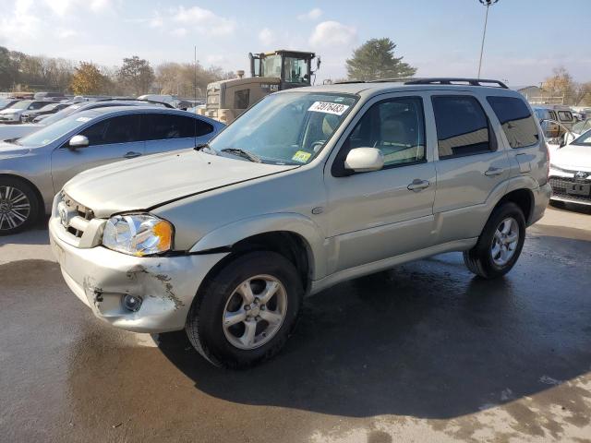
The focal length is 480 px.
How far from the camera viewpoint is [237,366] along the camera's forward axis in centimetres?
309

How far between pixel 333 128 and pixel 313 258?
975 millimetres

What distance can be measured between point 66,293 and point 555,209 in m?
7.97

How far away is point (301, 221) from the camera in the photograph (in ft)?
10.2

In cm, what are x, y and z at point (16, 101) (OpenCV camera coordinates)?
(-1551, -669, 2652)

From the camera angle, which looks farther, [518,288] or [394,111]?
[518,288]

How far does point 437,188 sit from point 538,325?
4.63 feet

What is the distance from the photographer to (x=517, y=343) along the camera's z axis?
3.62 m

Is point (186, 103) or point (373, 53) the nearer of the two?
point (186, 103)

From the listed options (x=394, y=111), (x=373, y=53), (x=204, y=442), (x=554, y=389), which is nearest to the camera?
(x=204, y=442)

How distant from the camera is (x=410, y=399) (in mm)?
2896

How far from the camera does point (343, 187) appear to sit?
11.0 feet

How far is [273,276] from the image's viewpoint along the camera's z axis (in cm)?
310

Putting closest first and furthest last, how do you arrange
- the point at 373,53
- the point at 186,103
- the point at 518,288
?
the point at 518,288, the point at 186,103, the point at 373,53

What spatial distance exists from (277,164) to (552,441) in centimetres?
234

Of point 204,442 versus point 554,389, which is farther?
point 554,389

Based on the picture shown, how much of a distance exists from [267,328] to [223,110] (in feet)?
49.4

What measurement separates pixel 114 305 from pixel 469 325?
2.75 metres

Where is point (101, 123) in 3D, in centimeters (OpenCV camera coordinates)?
(-273, -138, 671)

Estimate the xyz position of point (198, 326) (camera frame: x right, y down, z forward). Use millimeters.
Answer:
(-582, 626, 2854)

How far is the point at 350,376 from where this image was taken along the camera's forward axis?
10.2 ft

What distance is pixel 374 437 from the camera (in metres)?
2.57

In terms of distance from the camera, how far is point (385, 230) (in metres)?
3.65
